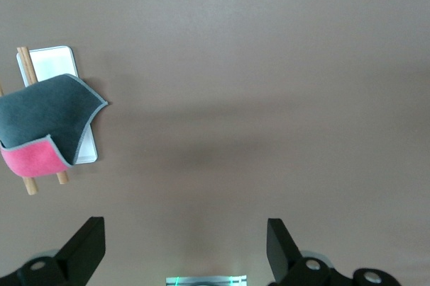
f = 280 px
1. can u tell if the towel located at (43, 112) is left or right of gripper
left
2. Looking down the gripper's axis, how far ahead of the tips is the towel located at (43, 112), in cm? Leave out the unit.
27.9
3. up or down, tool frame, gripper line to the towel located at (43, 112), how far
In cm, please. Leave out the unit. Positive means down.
-4.8
